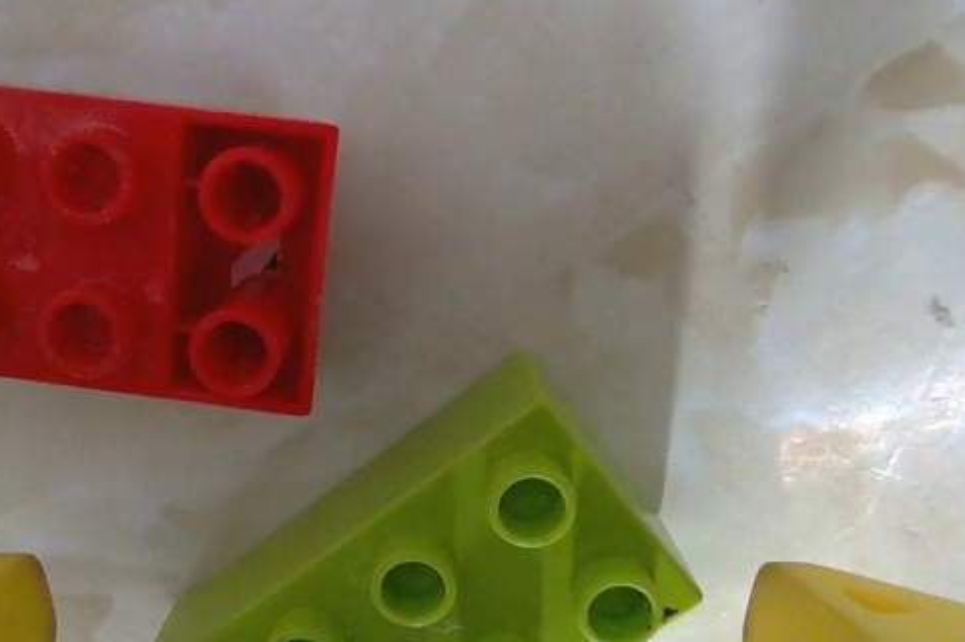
I need the approach-axis distance from the fingertips to the red eight-stud brick at (35, 235). (in mm) No need to be exact. 7 millimetres ahead.
quick one: wrist camera frame, up or down for the fingers to point at the red eight-stud brick at (35, 235) The gripper should go up.
Q: lateral offset of the red eight-stud brick at (35, 235) from the end effector's fingertips. (in mm) No need to be exact. It comes to 38 millimetres to the left.
